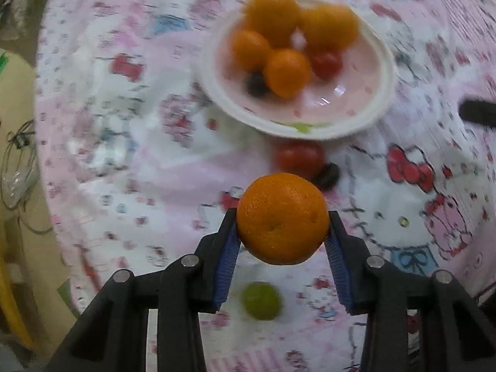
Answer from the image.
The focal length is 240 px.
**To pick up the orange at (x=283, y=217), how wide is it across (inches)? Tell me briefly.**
About 1.6 inches.

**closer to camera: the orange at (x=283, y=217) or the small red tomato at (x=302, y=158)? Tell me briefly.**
The nearer one is the orange.

